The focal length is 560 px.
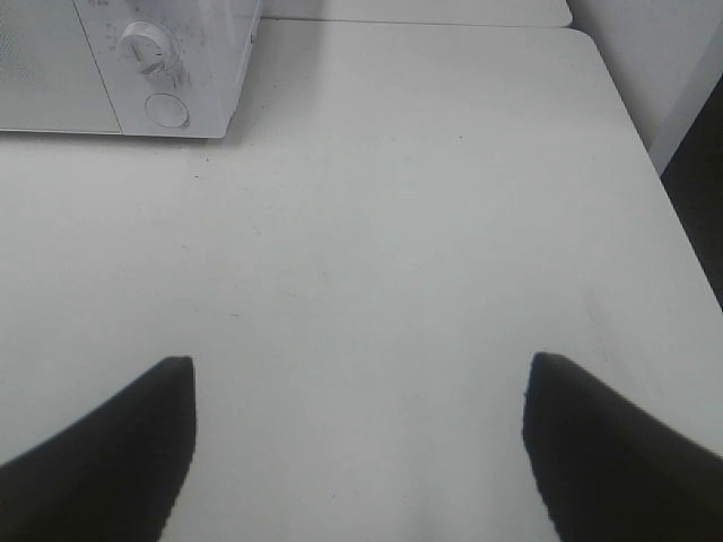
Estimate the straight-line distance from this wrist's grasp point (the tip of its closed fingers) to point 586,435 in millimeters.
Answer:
45

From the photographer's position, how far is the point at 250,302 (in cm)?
42.0

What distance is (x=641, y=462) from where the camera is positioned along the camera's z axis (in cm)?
7.9

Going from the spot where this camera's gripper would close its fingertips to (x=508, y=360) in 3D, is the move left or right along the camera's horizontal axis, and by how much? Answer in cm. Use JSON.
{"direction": "right", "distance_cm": 10.3}

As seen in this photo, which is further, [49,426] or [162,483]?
[49,426]

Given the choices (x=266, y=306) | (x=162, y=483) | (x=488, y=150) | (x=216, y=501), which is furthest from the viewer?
(x=488, y=150)

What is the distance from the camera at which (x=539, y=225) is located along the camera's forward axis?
48.0 cm

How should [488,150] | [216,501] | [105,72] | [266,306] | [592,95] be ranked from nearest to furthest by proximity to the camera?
[216,501] → [266,306] → [105,72] → [488,150] → [592,95]

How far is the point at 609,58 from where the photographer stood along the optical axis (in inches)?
26.40

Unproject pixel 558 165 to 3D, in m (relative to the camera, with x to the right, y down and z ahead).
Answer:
(0.185, -0.078, 0.531)

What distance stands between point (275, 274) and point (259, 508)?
169 millimetres

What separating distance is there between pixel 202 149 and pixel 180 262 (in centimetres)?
13.5

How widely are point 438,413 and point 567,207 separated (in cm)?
23.2

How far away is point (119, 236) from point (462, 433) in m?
0.305

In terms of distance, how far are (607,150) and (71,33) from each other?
1.567 feet

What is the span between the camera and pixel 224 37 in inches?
19.46

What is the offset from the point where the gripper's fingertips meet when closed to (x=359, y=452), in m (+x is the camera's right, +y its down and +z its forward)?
(-0.001, 0.095, 0.229)

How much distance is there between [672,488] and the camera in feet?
0.235

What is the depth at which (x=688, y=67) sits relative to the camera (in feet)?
1.726

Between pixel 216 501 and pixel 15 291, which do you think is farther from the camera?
pixel 15 291

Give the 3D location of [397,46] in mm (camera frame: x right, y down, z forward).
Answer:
(41, -233, 654)

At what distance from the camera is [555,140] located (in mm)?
555

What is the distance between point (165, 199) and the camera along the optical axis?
0.486 meters

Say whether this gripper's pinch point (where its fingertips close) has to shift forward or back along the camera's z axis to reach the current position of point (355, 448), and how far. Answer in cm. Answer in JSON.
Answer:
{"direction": "forward", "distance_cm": 23.1}

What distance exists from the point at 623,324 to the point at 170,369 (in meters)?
0.386

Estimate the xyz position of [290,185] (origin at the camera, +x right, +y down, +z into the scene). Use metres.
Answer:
(-0.063, -0.056, 0.501)

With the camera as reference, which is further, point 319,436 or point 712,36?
point 712,36
